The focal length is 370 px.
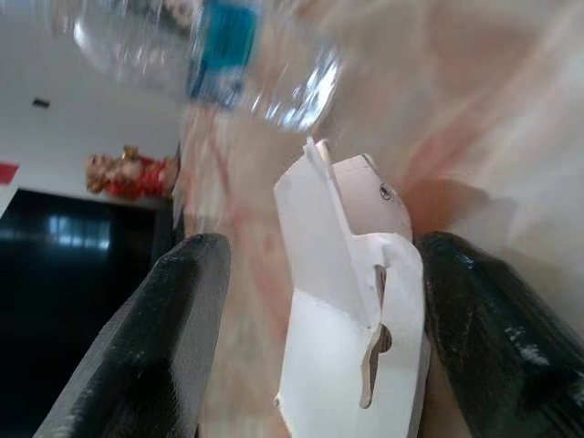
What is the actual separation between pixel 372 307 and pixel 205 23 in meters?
0.136

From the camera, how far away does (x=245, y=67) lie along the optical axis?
168mm

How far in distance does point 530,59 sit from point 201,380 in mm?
108

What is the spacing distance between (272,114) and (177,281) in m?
0.136

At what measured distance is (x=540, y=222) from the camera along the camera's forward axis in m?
0.083

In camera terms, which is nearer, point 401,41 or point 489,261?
point 489,261

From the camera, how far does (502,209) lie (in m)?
0.092

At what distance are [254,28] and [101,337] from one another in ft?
0.497

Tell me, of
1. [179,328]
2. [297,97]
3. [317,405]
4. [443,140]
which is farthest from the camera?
[297,97]

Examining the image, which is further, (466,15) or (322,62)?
(322,62)

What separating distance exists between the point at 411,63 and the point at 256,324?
0.165 meters

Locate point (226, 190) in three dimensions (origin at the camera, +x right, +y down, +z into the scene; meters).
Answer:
(-0.063, -0.027, 0.342)

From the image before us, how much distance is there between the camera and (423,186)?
116 mm

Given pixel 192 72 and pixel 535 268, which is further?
pixel 192 72

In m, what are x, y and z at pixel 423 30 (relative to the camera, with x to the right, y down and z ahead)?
(0.045, -0.067, 0.130)

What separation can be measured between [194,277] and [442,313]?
0.185ft

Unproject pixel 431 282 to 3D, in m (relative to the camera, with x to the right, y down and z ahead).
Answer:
(0.034, 0.015, 0.092)

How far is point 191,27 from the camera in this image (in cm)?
15.7

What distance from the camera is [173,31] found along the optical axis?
0.512 ft

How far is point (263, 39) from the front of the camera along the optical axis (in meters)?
0.171

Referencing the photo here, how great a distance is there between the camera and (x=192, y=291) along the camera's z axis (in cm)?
6.9

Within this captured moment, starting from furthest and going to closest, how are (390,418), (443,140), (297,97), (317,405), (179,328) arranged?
1. (297,97)
2. (317,405)
3. (443,140)
4. (390,418)
5. (179,328)

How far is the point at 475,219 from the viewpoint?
0.319 feet
